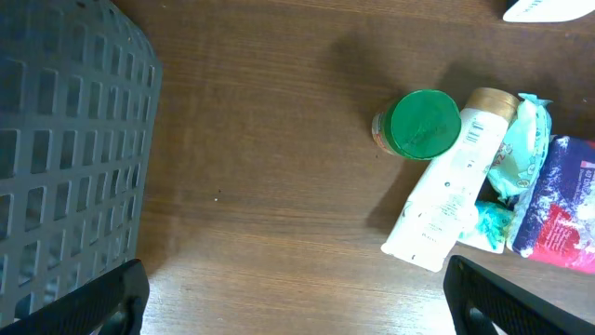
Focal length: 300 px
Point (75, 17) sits 19.7cm from the camera.
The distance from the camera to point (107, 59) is 23.9cm.
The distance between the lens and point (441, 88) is 36.1cm.
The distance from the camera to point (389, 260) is 38.2cm.
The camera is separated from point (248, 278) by 38.9cm.
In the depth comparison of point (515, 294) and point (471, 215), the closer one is point (515, 294).
